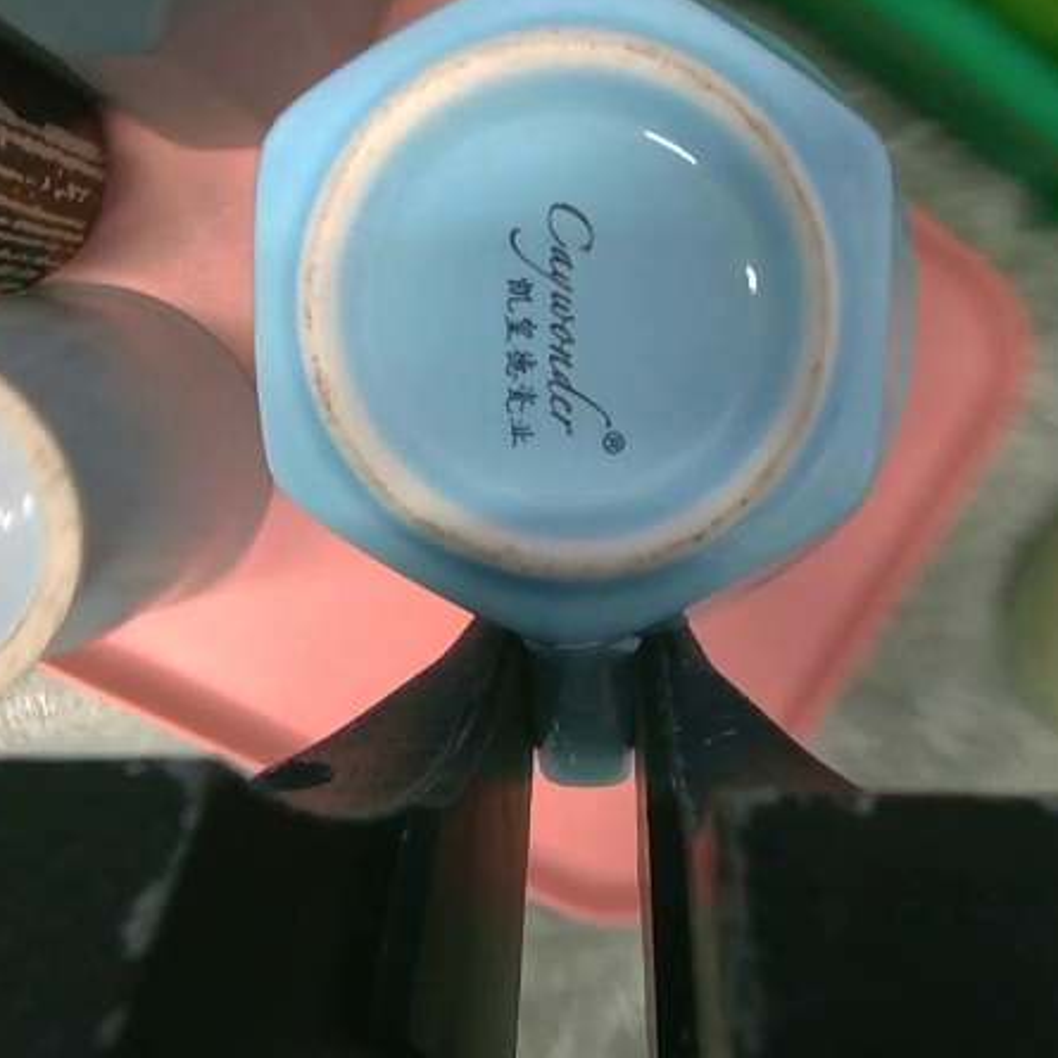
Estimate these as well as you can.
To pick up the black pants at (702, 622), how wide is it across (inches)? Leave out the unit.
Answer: No black pants in view
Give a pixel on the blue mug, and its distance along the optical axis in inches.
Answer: (576, 274), 3.1 inches
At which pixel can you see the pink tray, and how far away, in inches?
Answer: (921, 464), 10.8 inches
